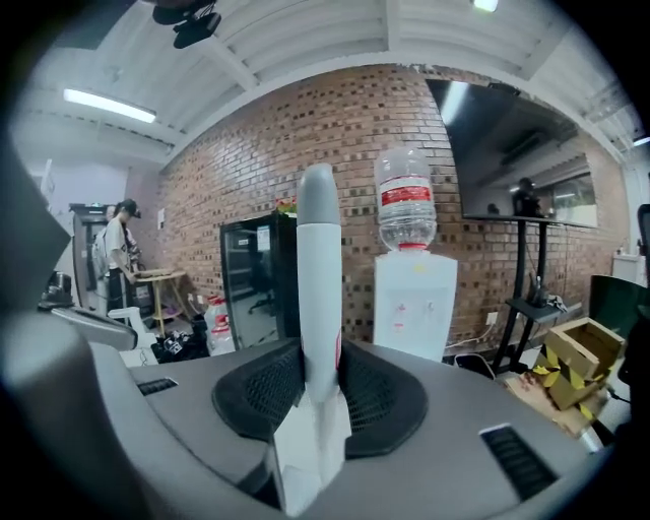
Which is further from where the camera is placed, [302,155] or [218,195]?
[218,195]

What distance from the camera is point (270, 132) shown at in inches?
43.04

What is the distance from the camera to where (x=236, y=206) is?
4.094 feet

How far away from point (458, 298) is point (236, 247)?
4.540 ft

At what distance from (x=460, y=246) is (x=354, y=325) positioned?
88.6cm

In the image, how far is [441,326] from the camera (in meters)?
0.498

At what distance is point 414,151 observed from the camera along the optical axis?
52.7cm

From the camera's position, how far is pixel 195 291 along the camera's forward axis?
157.0cm

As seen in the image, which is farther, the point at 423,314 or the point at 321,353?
the point at 423,314

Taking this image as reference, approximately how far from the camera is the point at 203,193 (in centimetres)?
139.5

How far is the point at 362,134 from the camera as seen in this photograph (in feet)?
2.941

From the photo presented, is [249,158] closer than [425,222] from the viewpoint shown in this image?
No

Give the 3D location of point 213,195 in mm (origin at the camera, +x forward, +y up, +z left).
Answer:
(1339, 644, 1147)

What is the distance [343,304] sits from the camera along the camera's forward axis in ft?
3.402

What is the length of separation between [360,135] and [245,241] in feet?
3.357

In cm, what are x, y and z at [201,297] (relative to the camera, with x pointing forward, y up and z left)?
(153.5, -47.8, 147.1)

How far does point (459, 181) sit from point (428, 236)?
26.4 cm

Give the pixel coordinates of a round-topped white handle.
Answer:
(316, 265)
